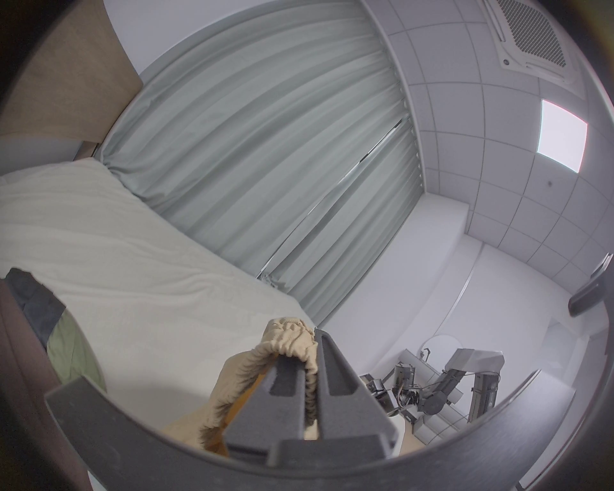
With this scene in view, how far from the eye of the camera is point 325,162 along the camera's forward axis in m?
1.252

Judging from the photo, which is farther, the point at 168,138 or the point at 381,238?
the point at 381,238

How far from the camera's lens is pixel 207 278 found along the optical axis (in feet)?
2.376

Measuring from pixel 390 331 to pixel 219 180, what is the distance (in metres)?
2.352

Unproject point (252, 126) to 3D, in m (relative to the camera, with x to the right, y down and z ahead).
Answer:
(-0.340, -0.753, 0.879)

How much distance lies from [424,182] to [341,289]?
2.197 meters

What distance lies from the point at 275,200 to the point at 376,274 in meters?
1.744

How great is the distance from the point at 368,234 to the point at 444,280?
1658mm

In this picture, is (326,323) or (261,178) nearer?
(261,178)

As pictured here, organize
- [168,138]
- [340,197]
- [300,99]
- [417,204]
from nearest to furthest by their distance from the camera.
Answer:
[168,138] < [300,99] < [340,197] < [417,204]

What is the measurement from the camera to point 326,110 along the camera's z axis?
3.442 ft

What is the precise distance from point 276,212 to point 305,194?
0.282 m

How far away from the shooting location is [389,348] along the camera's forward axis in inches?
78.06

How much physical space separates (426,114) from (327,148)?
4.791ft

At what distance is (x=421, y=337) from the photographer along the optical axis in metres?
1.954

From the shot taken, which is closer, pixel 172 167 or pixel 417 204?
pixel 172 167

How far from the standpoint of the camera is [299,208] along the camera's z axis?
1.316 meters

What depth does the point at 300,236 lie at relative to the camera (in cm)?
143.0

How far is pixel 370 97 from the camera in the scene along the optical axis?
1157 millimetres

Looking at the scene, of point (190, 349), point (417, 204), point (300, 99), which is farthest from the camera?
point (417, 204)

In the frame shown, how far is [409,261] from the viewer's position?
2062mm

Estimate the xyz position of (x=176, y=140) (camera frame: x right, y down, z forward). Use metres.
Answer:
(-0.733, -0.593, 0.681)

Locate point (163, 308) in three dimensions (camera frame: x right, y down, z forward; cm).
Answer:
(-41.5, 18.1, 36.9)
